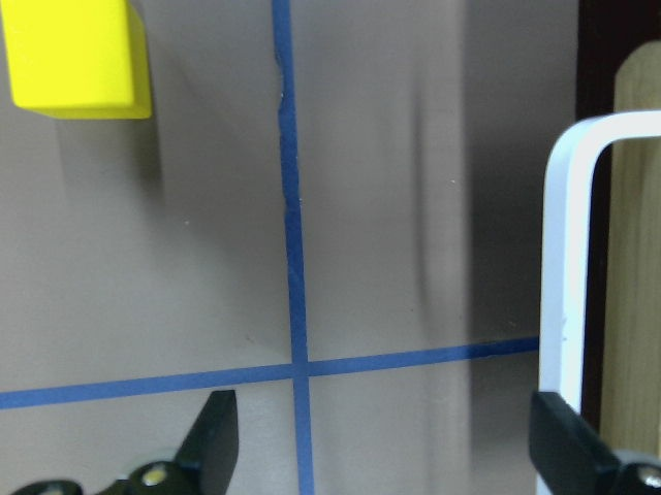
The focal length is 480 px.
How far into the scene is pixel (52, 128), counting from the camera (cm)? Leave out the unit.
25.4

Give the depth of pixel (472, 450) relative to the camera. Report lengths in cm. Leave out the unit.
33.9

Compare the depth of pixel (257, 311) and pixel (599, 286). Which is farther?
pixel (257, 311)

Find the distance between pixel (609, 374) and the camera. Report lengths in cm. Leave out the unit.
21.2

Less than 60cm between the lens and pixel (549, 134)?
yes

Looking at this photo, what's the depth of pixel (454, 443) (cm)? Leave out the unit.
33.6

